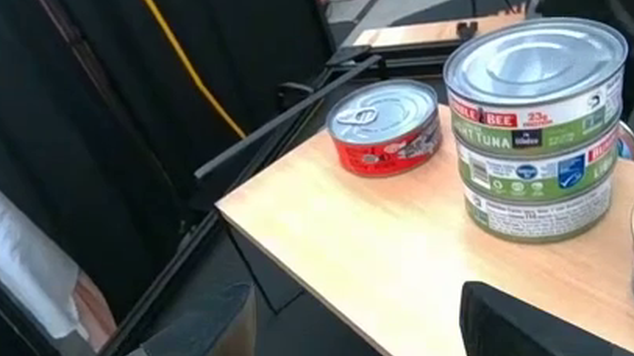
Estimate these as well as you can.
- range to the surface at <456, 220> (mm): 325
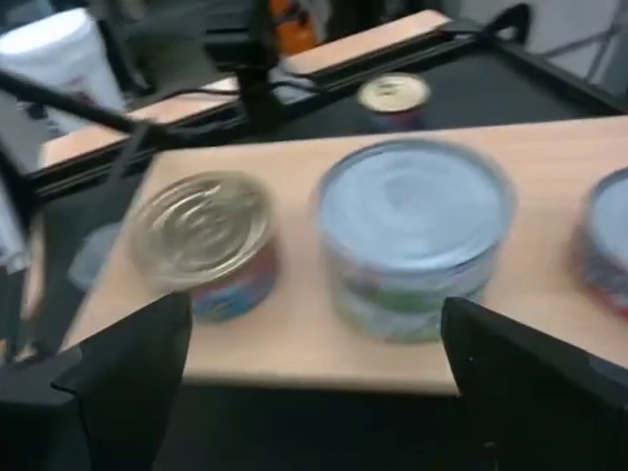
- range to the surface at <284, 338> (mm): 226
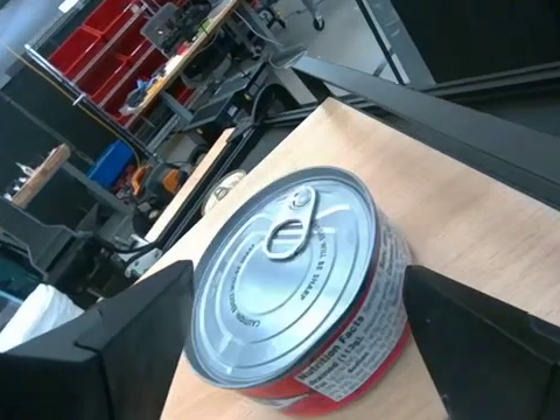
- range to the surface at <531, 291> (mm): 105
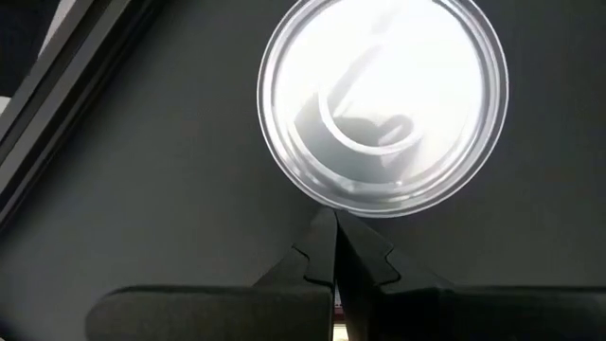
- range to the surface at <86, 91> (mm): 134
